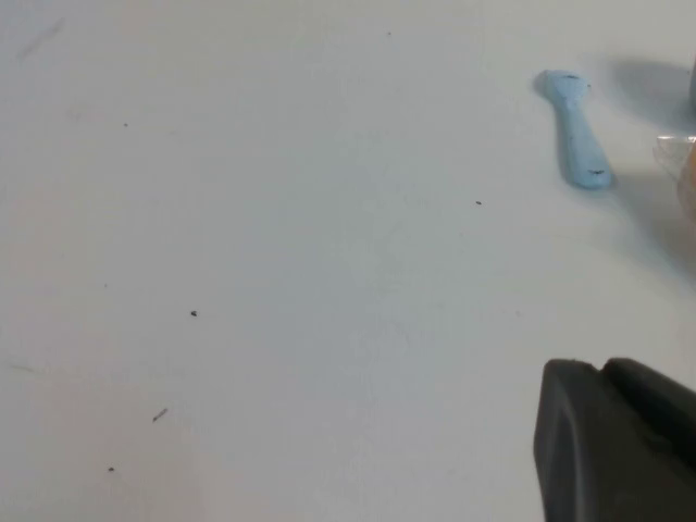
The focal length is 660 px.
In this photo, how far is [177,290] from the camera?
0.314 metres

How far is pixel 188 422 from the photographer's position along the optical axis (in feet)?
0.852

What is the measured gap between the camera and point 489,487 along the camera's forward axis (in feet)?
0.816

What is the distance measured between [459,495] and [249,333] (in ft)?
0.373

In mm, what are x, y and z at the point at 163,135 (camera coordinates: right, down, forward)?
(-117, -83, 415)

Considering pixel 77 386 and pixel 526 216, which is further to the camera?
pixel 526 216

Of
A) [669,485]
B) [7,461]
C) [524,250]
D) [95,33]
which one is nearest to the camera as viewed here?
[669,485]

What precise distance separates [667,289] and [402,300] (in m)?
0.138

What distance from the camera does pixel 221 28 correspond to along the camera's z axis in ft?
1.790

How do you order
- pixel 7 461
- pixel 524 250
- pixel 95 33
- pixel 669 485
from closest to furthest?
pixel 669 485
pixel 7 461
pixel 524 250
pixel 95 33

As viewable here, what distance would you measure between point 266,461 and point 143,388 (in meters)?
0.062

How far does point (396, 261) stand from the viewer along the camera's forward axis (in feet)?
1.119

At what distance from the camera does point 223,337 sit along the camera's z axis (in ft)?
0.965

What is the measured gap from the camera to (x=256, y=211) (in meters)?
0.364

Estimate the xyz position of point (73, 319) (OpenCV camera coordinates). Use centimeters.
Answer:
(-12.3, 2.3, 29.5)

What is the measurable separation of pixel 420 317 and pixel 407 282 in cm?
2.5

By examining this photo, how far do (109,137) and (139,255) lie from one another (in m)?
0.114

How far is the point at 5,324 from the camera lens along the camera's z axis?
290 mm

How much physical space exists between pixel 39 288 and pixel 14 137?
0.141 metres

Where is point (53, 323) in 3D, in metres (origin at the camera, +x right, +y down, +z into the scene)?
(-0.130, 0.025, 0.293)

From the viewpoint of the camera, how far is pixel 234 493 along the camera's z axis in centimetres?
23.9

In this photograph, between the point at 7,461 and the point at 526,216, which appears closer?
the point at 7,461
